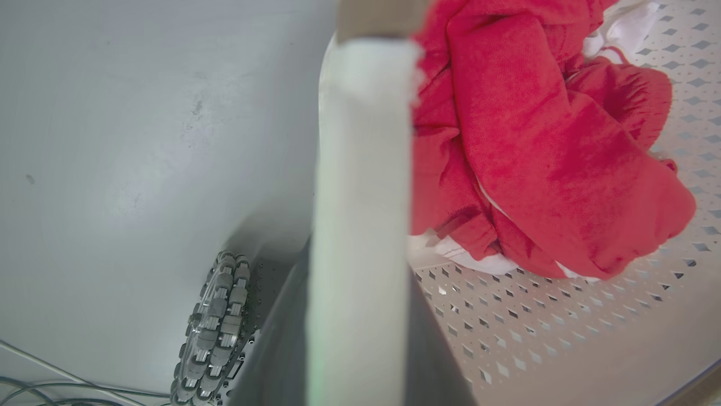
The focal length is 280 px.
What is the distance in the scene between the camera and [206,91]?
37.5 centimetres

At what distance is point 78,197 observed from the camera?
0.380 metres

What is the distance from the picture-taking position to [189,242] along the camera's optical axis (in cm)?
44.8

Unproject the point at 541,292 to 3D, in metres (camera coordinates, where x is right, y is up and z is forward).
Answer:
(0.147, -0.079, 0.218)

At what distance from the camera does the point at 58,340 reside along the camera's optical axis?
455mm

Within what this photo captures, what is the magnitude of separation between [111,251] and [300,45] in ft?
1.403

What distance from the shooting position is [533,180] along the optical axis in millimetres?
202

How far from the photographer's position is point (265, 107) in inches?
15.92

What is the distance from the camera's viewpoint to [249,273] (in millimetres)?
405

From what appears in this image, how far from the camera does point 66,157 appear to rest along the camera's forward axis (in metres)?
0.359

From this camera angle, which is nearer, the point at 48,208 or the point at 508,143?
the point at 508,143

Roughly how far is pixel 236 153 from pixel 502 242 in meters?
0.374

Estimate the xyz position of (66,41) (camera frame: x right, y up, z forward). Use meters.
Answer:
(-0.363, 0.190, 0.319)

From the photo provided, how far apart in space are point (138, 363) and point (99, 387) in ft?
0.308

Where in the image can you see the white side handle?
(363, 141)

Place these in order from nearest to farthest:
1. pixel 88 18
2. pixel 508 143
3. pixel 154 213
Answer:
pixel 508 143, pixel 88 18, pixel 154 213

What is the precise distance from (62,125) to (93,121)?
0.040 metres
